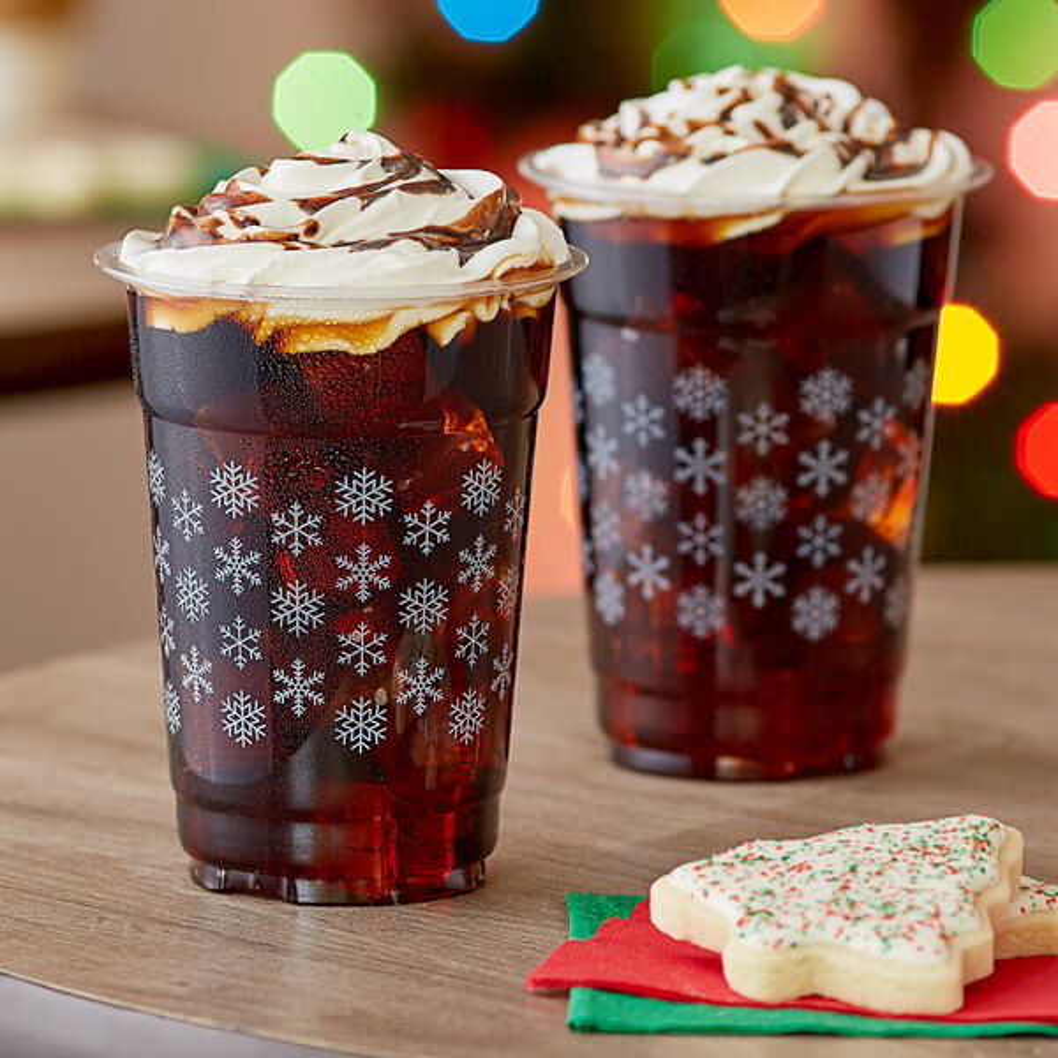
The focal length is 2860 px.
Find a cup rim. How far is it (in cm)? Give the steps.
Location: (339, 293)
Edge pixels: (96, 265), (579, 272)
Size in pixels = sqrt((579 - 96)^2 + (272 - 265)^2) = 483 px
Actual size: about 9.5 cm
Depth = focal length * actual size / size in pixels = 2860 * 9.5 / 483 = 56.3 cm
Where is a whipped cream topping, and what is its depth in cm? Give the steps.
Location: (348, 253)
Edge pixels: (104, 263), (577, 253)
Size in pixels = sqrt((577 - 104)^2 + (263 - 253)^2) = 473 px
Actual size: about 9.4 cm
Depth = focal length * actual size / size in pixels = 2860 * 9.4 / 473 = 56.8 cm
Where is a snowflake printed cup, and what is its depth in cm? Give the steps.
Location: (341, 515)
Edge pixels: (330, 901), (351, 134)
Size in pixels = sqrt((351 - 330)^2 + (901 - 134)^2) = 767 px
Actual size: about 15.6 cm
Depth = focal length * actual size / size in pixels = 2860 * 15.6 / 767 = 58.2 cm
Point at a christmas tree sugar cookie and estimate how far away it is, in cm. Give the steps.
Location: (852, 910)
Edge pixels: (655, 924), (1011, 900)
Size in pixels = sqrt((1011 - 655)^2 + (924 - 900)^2) = 357 px
Actual size: about 7.0 cm
Depth = focal length * actual size / size in pixels = 2860 * 7.0 / 357 = 56.1 cm
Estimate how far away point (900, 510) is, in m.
0.706
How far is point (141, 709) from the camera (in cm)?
76.0
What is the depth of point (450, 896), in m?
0.614
